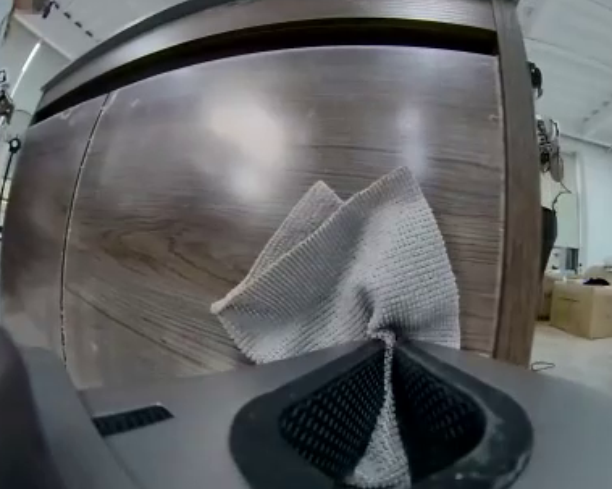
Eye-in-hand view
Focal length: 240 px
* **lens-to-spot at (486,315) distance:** 88 mm
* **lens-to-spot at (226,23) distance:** 156 mm
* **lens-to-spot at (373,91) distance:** 112 mm
